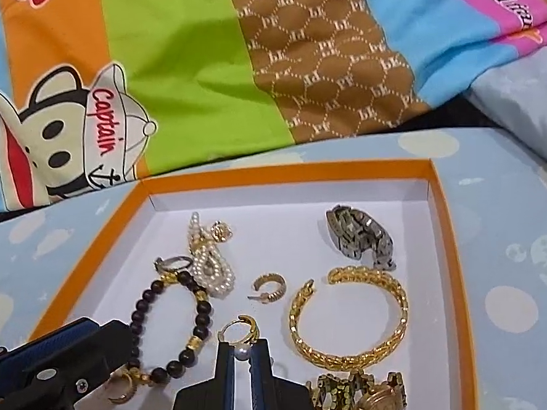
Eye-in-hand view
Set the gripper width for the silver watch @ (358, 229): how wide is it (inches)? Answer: That'd be about 1.0 in.
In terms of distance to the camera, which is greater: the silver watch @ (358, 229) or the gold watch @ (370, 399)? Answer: The silver watch, I'd say.
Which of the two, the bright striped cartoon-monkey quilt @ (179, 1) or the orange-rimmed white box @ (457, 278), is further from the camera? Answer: That's the bright striped cartoon-monkey quilt.
